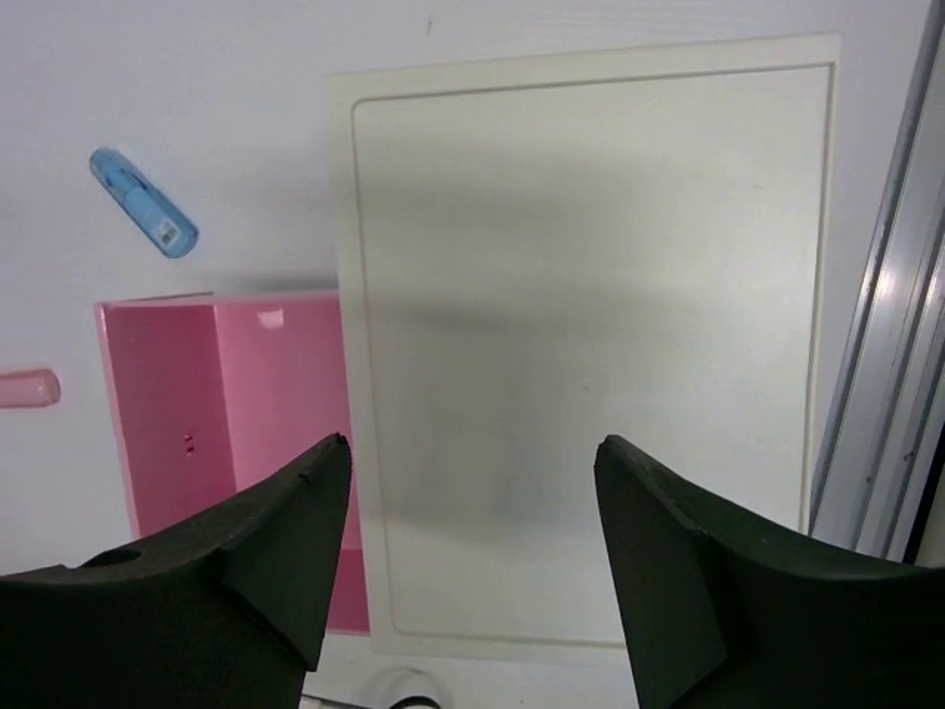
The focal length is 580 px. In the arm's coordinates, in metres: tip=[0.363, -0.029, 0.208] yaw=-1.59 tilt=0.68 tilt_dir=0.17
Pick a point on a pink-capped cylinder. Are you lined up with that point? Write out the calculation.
Pink-capped cylinder: pixel (31, 387)
Going straight down, the gripper lands at: (503, 384)
Error right in the picture ≈ -0.358 m
Error up in the picture ≈ -0.044 m
Picture right, in the arm's axes = (cos(yaw), sin(yaw)) = (cos(-1.59), sin(-1.59)) = (-0.019, -1.000)
Picture up, in the arm's axes = (-sin(yaw), cos(yaw)) = (1.000, -0.019)
Move = error right × picture right + error up × picture up = -0.358 × (-0.019, -1.000) + (-0.044) × (1.000, -0.019) = (-0.037, 0.359) m
Goal = tip + move = (0.363, -0.029) + (-0.037, 0.359) = (0.326, 0.330) m
Distance to move = √((-0.037)² + 0.359²) = 0.361 m
Lined up (within 0.02 m)? 0.361 ≥ 0.02, so no
